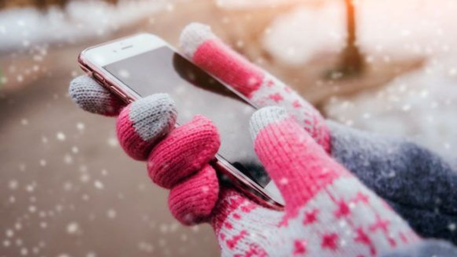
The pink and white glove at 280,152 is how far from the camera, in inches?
The pink and white glove at 280,152 has a depth from the camera of 12.5 in.
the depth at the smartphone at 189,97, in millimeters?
The distance between the lens and the smartphone at 189,97 is 397 mm.
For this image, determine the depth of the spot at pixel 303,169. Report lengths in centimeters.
From the viewpoint of this photo, the spot at pixel 303,169 is 30.9 cm away.
